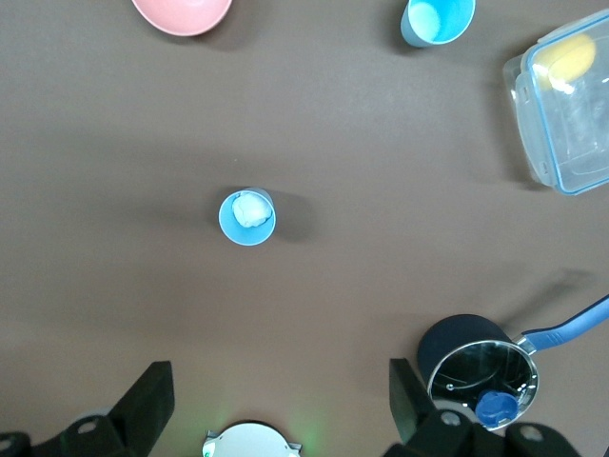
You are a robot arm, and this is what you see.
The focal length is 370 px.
How far is the blue cup seen at (x=242, y=235) in front of your fingers, counting only the gripper's forward direction? Use centimeters. Answer in a sentence. -> In the pointing direction, the distance still to close between the jaws and the blue cup seen at (x=242, y=235) is 37.7 centimeters.
In the left-right direction, how far is the blue cup seen at (x=242, y=235) from the fingers? Use centimeters. Answer in a sentence. -> Relative to the jaws, the side-to-side position of the blue cup seen at (x=242, y=235) is 8.0 centimeters to the left.
